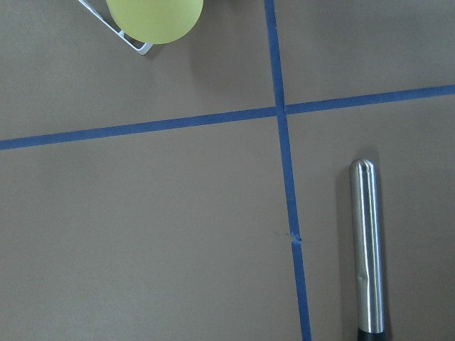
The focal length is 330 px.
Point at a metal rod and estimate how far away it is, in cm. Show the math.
Position in the image: (364, 187)
Edges: (355, 248), (379, 247)
Apparent span = √((379 - 355)² + (248 - 247)²) = 24 px
Real span ≈ 2.4 cm
Distance = focal length · real span / apparent span = 330 · 2.4 / 24 = 33.0 cm
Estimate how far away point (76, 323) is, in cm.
35.8
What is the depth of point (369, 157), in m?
0.34
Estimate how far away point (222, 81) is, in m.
0.34
